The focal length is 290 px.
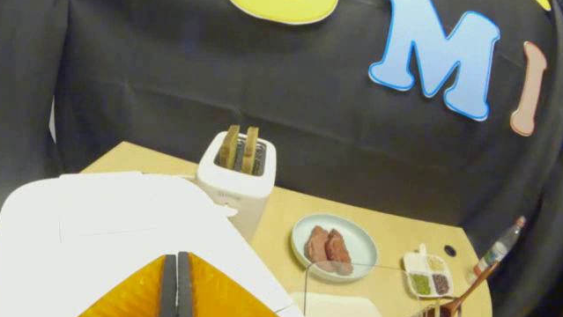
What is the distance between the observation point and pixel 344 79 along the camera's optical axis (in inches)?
25.91

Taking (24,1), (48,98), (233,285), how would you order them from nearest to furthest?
(233,285), (24,1), (48,98)

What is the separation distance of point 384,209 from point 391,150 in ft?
0.78

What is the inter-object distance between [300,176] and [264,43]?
1.363ft

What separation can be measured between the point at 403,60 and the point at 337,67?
0.581 ft

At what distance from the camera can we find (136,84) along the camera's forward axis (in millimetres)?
679

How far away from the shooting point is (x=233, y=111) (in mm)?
711

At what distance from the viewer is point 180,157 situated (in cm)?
79.3

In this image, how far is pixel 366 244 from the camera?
0.66 meters

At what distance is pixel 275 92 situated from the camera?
2.241 ft

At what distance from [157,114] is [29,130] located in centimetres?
44.5

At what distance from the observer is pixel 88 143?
2.565 ft

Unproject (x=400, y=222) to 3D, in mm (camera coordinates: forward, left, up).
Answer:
(846, -406, -231)

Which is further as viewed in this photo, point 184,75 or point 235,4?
point 184,75

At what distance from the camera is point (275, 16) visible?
0.59 m

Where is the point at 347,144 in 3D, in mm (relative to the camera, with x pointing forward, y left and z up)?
(744, -180, 37)

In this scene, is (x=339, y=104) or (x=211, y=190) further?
(x=339, y=104)

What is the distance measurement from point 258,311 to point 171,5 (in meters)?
0.74

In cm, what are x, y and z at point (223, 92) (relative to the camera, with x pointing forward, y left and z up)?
(68.6, 14.3, 18.9)

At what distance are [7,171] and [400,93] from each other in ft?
3.84

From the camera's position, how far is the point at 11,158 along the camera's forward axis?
569 mm

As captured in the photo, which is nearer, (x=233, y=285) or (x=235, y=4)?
(x=233, y=285)

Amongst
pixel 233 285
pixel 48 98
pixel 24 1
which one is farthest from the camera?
pixel 48 98
